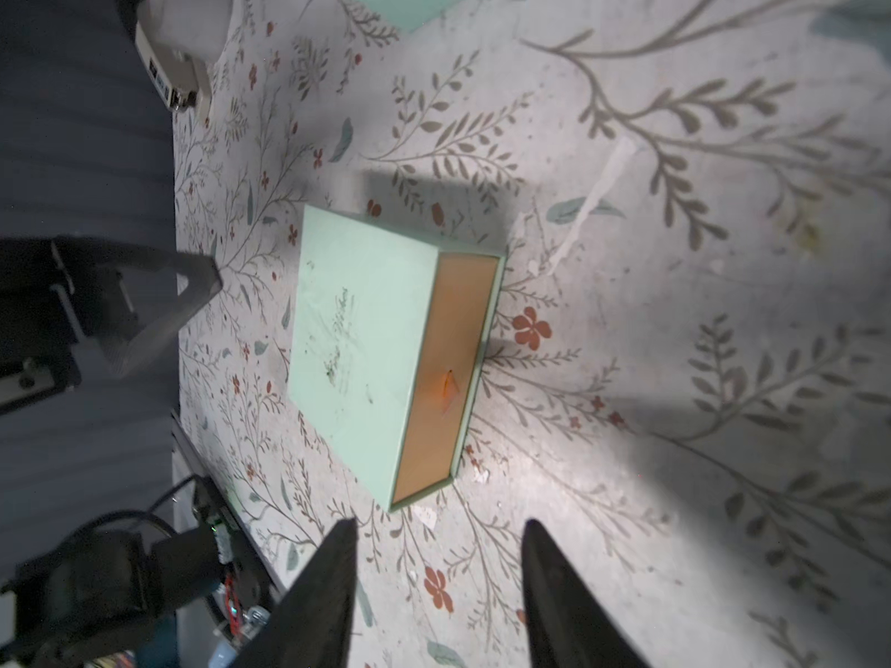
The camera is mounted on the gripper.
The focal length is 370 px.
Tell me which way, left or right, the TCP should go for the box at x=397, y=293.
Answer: left
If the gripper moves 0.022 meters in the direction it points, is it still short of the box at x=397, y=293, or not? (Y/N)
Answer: Y
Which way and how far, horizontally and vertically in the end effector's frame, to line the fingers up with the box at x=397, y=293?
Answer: 0.016 meters left, then 0.042 meters up
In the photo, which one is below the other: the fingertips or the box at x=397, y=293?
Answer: the fingertips
